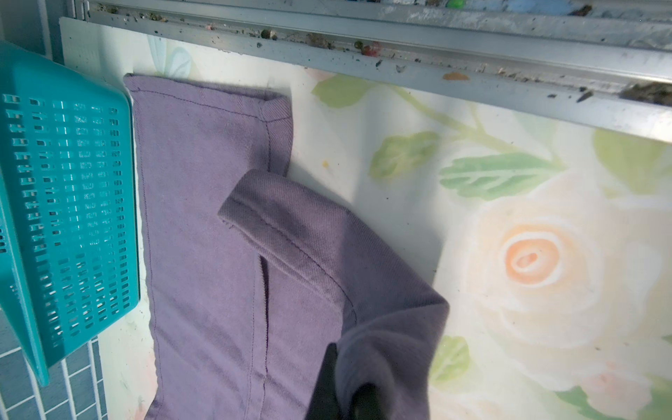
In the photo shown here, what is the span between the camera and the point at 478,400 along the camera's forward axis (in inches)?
5.63

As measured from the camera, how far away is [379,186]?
0.150 meters

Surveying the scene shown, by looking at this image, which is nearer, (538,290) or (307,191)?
(538,290)

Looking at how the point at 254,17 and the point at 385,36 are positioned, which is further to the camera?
the point at 254,17

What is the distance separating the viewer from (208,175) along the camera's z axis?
0.227 meters

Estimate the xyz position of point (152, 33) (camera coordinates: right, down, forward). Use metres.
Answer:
(-0.204, -0.187, 0.257)

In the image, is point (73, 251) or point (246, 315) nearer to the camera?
point (246, 315)

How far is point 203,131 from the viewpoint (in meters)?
0.219

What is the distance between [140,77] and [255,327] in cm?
26.9

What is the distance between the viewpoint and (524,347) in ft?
0.416

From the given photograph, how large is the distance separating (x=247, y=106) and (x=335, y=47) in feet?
0.258

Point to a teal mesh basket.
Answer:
(65, 203)

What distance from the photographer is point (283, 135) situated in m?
0.176

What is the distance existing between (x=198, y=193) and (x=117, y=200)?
5.22 inches

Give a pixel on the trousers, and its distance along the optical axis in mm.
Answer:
[225, 182], 215 mm

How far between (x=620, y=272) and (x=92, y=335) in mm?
500

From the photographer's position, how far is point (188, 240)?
266 millimetres

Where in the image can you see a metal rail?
[436, 61]

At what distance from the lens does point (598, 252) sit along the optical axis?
0.349ft

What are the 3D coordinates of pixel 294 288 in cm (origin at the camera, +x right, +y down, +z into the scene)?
(-3.7, 5.3, 19.0)
